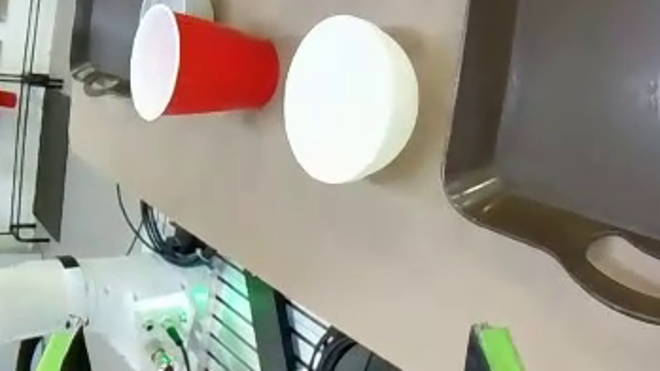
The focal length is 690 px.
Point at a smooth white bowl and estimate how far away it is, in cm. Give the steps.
Pixel: (350, 86)
Edges: (350, 16), (350, 180)
Span in the image = 180 - 16 = 164 px
True span ~ 10.7 cm
Depth = focal length * true span / span in the image = 690 * 10.7 / 164 = 45.0 cm
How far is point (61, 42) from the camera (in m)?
4.519
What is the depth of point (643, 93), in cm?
31.1
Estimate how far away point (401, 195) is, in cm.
46.4
